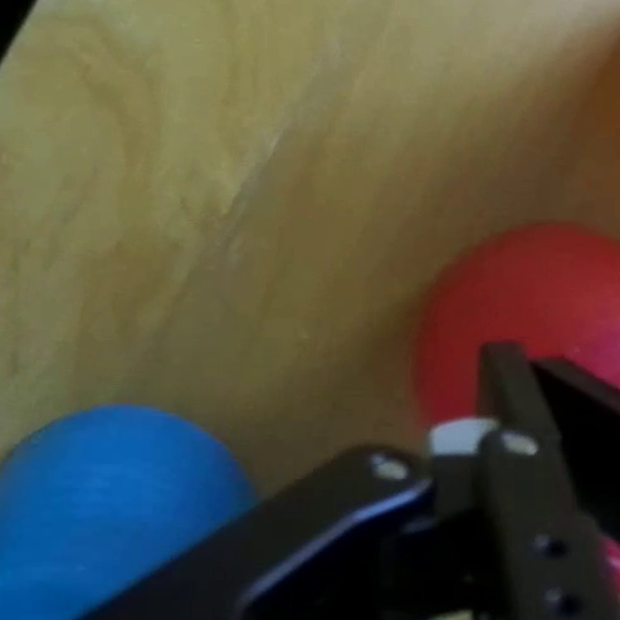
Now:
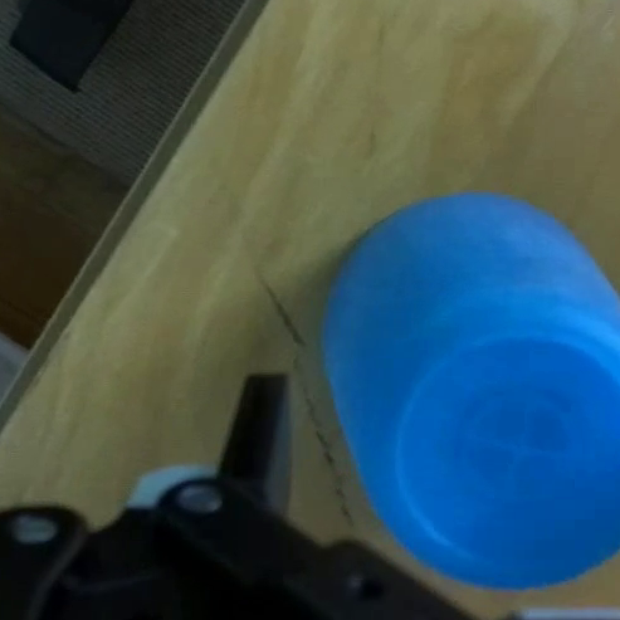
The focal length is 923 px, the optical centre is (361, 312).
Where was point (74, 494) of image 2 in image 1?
out of view
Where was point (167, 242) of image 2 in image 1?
out of view
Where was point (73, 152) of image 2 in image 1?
out of view
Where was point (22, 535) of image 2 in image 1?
on the gripper
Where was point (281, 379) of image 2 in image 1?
on the gripper
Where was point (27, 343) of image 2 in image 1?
out of view
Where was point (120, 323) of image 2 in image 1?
out of view
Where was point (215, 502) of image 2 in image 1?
on the gripper
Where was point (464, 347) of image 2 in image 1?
out of view
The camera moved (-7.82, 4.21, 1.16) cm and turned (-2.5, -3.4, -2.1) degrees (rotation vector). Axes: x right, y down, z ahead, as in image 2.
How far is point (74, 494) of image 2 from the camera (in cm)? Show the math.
In image 1: out of view, so can't triangulate
Depth ≈ 25.3 cm
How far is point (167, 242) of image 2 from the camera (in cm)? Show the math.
In image 1: out of view, so can't triangulate
Depth ≈ 23.8 cm
